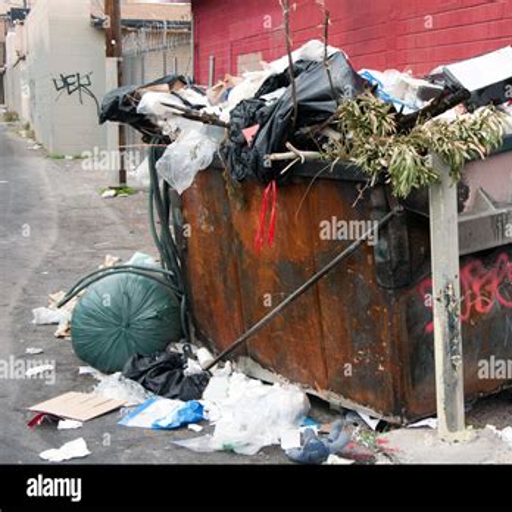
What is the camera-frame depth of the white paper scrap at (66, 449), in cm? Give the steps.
Opposite edges: (40, 458), (86, 441)
Actual size across the view ≈ 27.0 cm
Apparent size = √((86 - 40)² + (458 - 441)²) = 49 px
Focal length ≈ 810 px
Depth = focal length × actual size / apparent size = 810 × 27.0 / 49 = 446.3 cm
